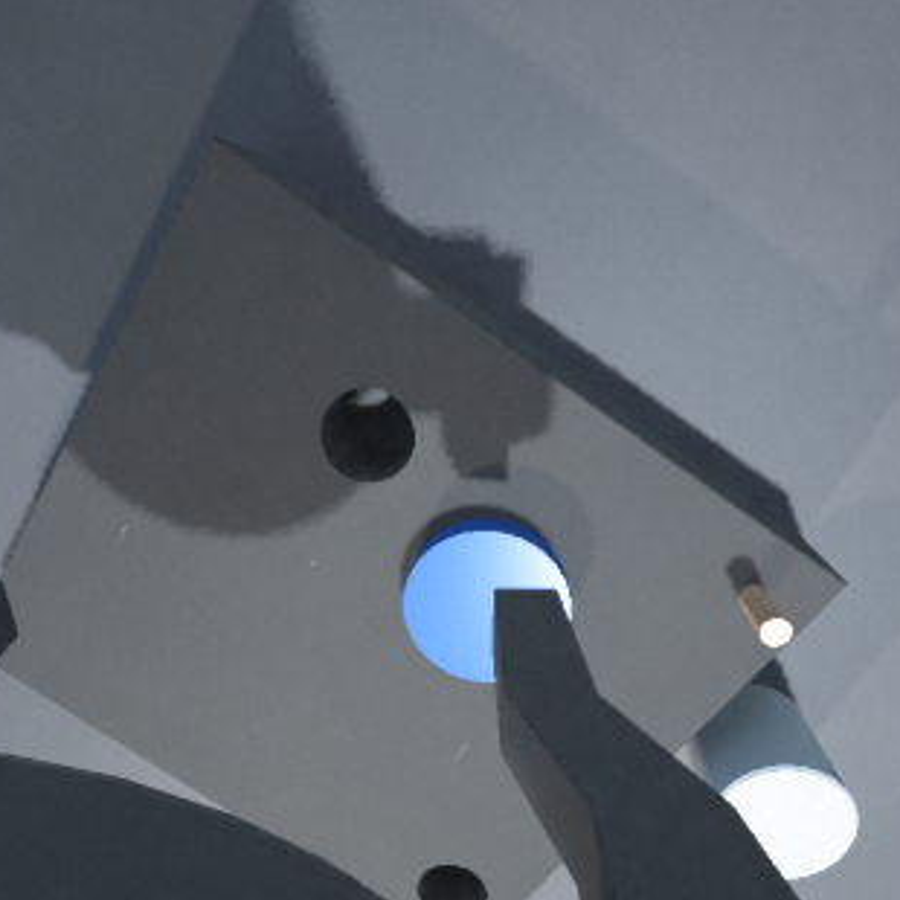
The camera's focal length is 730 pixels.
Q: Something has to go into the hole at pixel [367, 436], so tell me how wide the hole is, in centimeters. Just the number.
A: 2.0
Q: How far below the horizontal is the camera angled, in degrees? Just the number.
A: 75
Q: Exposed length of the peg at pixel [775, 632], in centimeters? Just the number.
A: 1.5
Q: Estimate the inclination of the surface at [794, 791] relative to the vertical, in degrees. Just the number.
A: 90
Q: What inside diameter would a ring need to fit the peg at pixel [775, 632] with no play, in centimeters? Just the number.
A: 0.5
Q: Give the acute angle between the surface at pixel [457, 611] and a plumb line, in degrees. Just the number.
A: 90
